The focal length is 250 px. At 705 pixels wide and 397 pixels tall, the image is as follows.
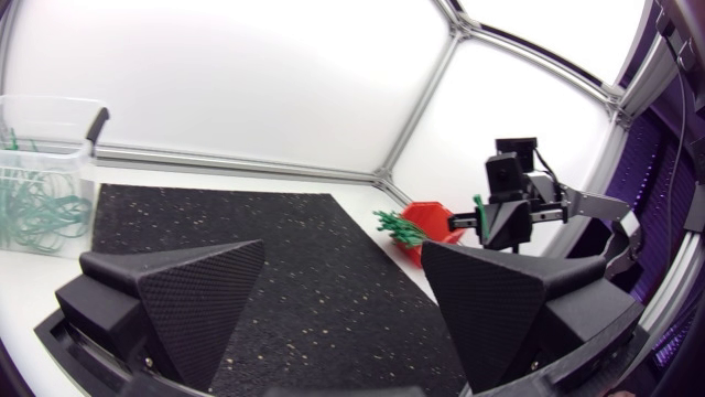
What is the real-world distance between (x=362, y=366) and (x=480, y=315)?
315 mm

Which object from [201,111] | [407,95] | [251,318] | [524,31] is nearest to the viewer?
[251,318]

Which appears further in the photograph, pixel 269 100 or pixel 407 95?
pixel 407 95

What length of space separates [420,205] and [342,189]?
0.282 metres

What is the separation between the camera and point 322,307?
360 millimetres

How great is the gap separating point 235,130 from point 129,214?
347 mm

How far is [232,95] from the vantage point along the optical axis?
52.8 centimetres

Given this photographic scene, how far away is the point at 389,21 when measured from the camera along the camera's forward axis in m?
0.652

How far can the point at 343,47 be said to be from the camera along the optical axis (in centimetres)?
62.8

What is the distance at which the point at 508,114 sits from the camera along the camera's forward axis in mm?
717

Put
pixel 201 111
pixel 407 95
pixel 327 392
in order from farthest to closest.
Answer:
pixel 407 95 → pixel 201 111 → pixel 327 392

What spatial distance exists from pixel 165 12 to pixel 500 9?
90.3cm

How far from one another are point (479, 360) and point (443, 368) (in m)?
0.399

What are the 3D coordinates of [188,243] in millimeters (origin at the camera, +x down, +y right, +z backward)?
(101, -244, -335)

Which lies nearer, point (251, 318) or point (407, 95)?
point (251, 318)

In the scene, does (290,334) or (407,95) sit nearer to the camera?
(290,334)

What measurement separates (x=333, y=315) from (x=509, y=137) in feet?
2.576

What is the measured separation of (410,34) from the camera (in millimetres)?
732

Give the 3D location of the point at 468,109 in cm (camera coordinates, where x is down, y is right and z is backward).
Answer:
(-26.1, 47.2, -82.2)

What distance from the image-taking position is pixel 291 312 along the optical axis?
12.78 inches

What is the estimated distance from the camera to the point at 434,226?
2.498ft

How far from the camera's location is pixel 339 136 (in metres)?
0.814

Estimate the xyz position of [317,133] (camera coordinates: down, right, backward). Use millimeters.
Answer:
(-140, -74, -755)
